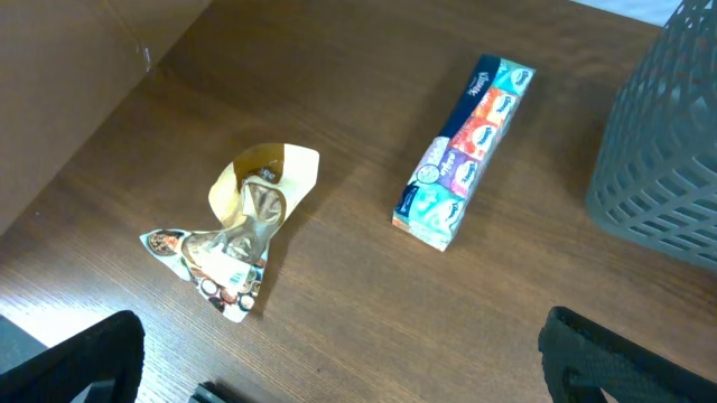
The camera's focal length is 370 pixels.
I'd like to know the width of the colourful tissue pack at (429, 212).

~2.6 inches.

Please tell me the depth of the wrapper at (215, 259) as seen from the camera.

~16.0 inches.

How far from the camera would you say the colourful tissue pack at (429, 212) is?

~15.7 inches.

